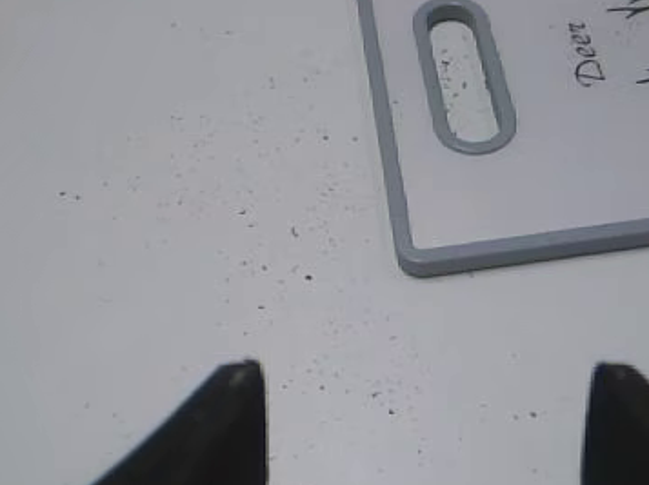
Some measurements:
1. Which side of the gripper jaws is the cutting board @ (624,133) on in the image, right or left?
right
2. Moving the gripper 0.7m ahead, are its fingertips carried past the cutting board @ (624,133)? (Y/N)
Y
